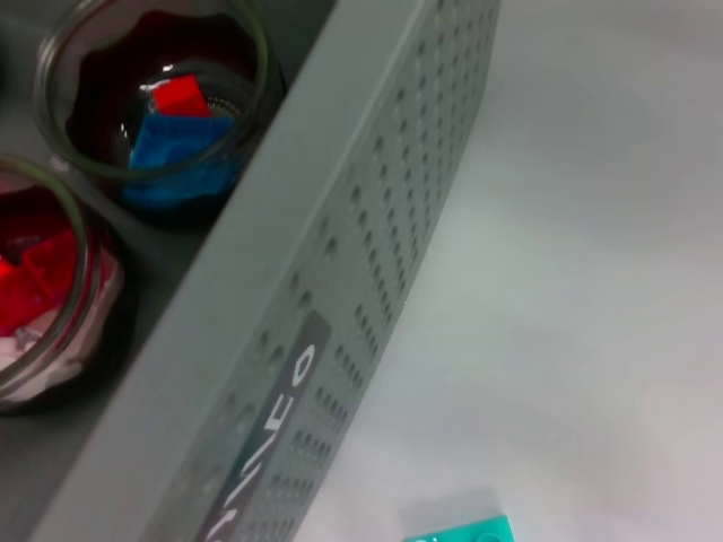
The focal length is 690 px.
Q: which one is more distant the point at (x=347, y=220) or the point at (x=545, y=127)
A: The point at (x=545, y=127).
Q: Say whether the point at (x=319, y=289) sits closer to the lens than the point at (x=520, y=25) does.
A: Yep.
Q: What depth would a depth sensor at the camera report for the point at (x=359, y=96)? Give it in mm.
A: 80 millimeters.
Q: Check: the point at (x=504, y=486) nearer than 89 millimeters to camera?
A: Nope.
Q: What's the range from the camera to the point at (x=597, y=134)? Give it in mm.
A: 241 millimeters.
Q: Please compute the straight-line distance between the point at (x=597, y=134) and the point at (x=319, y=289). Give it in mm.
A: 162 millimeters.
